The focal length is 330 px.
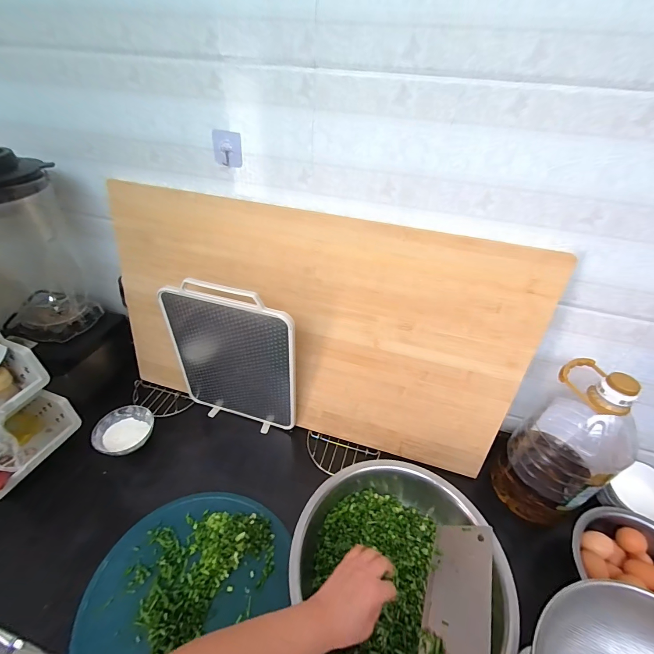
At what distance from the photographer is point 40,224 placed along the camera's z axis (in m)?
0.693

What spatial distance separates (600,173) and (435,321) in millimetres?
307

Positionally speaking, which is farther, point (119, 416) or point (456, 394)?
point (119, 416)

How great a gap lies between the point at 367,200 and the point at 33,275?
2.488ft

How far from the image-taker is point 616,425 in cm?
52.7

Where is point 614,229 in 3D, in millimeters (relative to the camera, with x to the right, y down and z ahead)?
(423, -143, 487)

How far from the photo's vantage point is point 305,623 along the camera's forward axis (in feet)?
1.254

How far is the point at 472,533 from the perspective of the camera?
0.468 meters

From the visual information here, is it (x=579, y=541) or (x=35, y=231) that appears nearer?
(x=579, y=541)

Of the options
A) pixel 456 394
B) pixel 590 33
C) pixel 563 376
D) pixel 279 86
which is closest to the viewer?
pixel 590 33

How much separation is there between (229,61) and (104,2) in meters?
0.213

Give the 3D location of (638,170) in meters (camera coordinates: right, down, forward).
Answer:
(0.418, -0.210, 0.444)

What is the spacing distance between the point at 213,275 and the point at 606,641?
2.868 feet

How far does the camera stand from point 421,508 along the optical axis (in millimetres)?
677

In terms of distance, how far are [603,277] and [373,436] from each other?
0.533 m

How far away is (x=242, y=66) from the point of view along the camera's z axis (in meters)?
0.506

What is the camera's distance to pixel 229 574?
1.886 feet

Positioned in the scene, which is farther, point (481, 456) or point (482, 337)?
point (481, 456)

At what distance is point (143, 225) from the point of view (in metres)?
0.674

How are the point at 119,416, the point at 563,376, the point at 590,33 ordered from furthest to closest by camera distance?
the point at 119,416, the point at 563,376, the point at 590,33

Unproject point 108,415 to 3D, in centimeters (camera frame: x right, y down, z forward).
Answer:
(-50.5, 20.4, 76.6)

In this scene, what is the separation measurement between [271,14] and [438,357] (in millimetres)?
599

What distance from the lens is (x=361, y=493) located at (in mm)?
662
